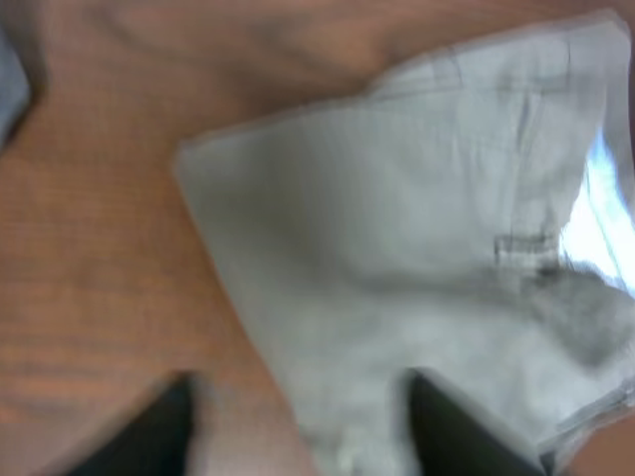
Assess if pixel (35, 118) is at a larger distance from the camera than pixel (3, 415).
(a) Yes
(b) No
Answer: (a)
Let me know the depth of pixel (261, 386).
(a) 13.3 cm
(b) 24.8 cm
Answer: (b)
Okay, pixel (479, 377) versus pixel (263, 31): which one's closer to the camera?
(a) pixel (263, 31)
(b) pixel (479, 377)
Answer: (b)
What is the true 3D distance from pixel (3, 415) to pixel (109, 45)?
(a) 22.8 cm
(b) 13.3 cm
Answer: (a)
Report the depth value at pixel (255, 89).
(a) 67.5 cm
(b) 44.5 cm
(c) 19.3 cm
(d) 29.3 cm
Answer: (d)
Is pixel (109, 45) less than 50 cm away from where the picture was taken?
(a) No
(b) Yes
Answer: (b)
